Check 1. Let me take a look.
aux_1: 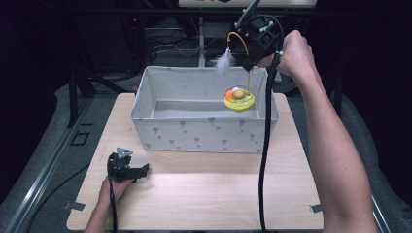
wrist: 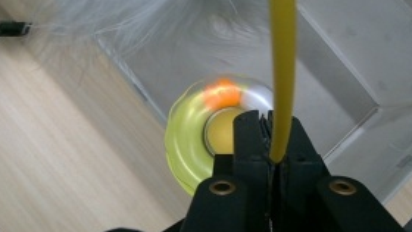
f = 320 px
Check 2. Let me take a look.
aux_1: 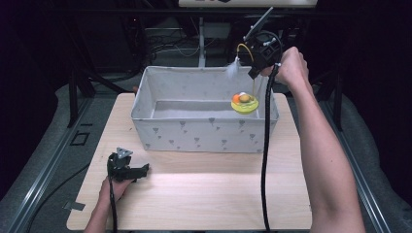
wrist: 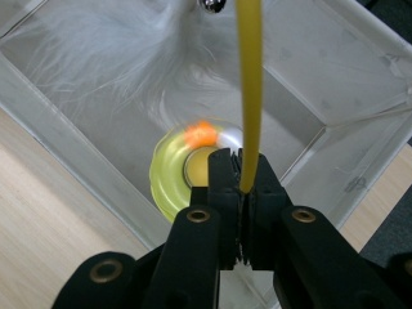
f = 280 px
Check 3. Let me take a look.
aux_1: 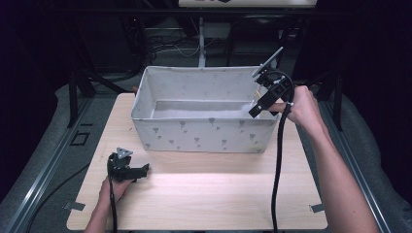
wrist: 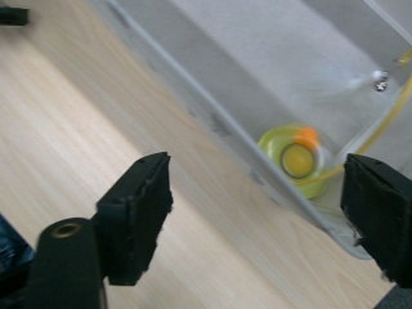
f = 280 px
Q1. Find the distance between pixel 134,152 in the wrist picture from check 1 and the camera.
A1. around 18.4 inches

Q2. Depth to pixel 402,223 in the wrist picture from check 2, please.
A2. around 42.3 inches

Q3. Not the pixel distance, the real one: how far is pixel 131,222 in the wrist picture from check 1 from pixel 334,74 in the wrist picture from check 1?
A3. around 14.5 inches

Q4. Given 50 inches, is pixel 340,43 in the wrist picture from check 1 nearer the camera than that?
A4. yes

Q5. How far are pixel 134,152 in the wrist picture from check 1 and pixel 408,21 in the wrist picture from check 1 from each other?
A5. around 15.1 inches

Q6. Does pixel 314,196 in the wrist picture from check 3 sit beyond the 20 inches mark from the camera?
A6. no

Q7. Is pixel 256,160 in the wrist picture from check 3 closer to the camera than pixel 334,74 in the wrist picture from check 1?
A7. yes

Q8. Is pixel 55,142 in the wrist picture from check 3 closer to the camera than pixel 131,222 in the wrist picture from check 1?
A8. yes

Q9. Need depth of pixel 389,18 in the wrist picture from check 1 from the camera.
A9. around 14.1 inches

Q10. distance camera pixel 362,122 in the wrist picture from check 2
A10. around 13.3 inches

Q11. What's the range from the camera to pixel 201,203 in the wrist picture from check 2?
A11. around 3.6 inches

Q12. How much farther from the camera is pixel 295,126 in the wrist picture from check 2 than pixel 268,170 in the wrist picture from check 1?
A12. 13.3 inches

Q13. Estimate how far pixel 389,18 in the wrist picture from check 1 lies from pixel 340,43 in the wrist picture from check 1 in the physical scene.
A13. around 4.3 inches

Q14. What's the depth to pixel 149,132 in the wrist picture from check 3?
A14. around 14.6 inches

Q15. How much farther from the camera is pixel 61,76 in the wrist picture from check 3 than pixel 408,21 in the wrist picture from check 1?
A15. 2.2 inches

